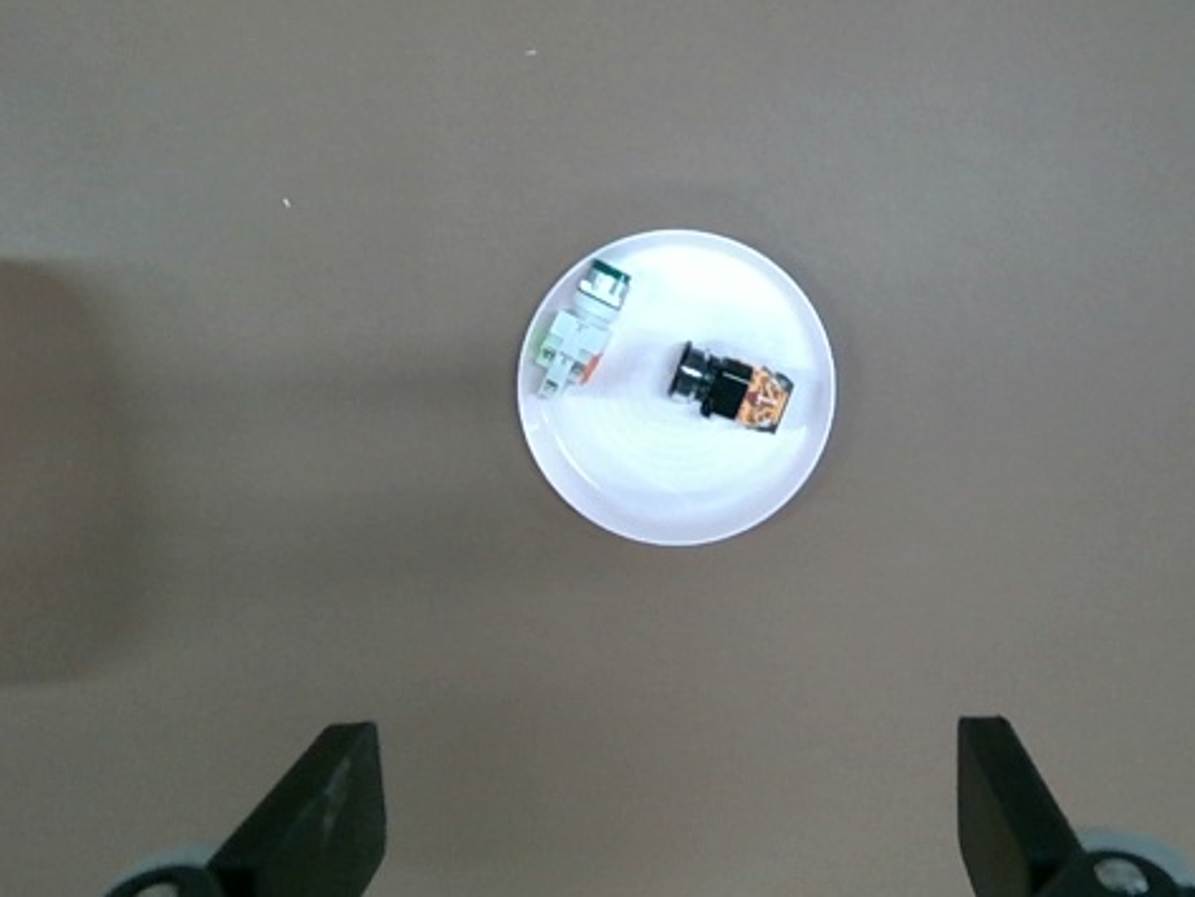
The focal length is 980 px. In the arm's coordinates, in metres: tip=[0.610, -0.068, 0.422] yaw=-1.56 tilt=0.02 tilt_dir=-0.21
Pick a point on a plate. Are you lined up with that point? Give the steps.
Plate: pixel (663, 473)
Going straight down, the gripper lands at: (705, 416)
Offset right in the image ≈ -0.026 m
Offset up in the image ≈ -0.034 m
Image right, in the arm's axes = (cos(yaw), sin(yaw)) = (cos(-1.56), sin(-1.56)) = (0.011, -1.000)
Image up, in the arm's axes = (-sin(yaw), cos(yaw)) = (1.000, 0.011)
Move = offset right * image right + offset up * image up = -0.026 * (0.011, -1.000) + (-0.034) * (1.000, 0.011) = (-0.034, 0.026) m
Target = tip + move = (0.610, -0.068) + (-0.034, 0.026) = (0.576, -0.042) m
Length of the move = sqrt((-0.034)^2 + 0.026^2) = 0.043 m
Lined up (within 0.02 m)? 0.043 >= 0.02, so no
